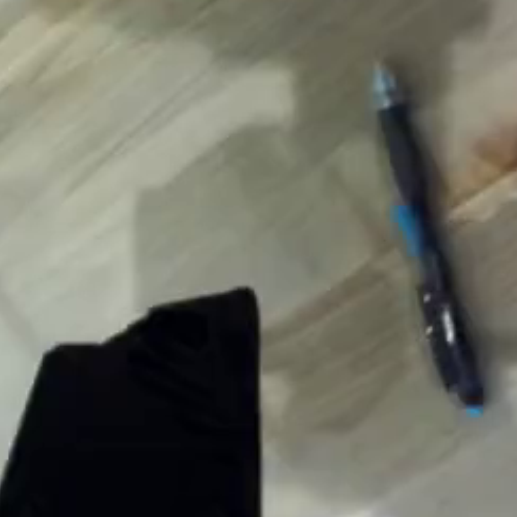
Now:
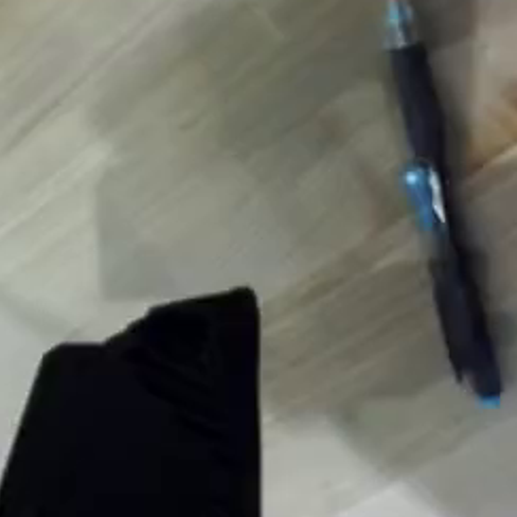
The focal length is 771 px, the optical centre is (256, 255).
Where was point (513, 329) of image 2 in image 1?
[491, 348]
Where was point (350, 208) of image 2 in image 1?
[348, 240]
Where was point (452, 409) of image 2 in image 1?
[441, 422]
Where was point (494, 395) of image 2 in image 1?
[479, 407]
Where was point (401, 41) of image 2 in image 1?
[386, 103]
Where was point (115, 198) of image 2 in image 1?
[156, 227]
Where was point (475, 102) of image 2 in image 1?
[449, 154]
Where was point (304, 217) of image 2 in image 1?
[309, 246]
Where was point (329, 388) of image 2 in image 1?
[331, 399]
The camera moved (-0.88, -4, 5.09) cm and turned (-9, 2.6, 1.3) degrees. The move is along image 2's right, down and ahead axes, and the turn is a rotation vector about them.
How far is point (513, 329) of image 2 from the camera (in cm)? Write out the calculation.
Match in image 1: (491, 348)
Lens distortion: small
Without the rotation = (491, 348) rotated by (9, -2.6, -1.3) degrees = (453, 221)
Parallax in y = 221 - 329 = -108 px
Pixels from centre = 221 - 255 = -34 px
Depth = (focal length * move down - pixels from centre * move ahead) / parallax = (771 * (-4) - (-34) * 5.09) / (-108) = (-3084 - (-173.06)) / (-108) = -2910.94 / (-108) = 27.0 cm
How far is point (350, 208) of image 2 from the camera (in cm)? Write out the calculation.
Match in image 1: (348, 240)
Lens distortion: small
Without the rotation = (348, 240) rotated by (9, -2.6, -1.3) degrees = (312, 116)
Parallax in y = 116 - 208 = -92 px
Pixels from centre = 116 - 255 = -139 px
Depth = (focal length * move down - pixels from centre * move ahead) / parallax = (771 * (-4) - (-139) * 5.09) / (-92) = (-3084 - (-707.51)) / (-92) = -2376.49 / (-92) = 25.8 cm
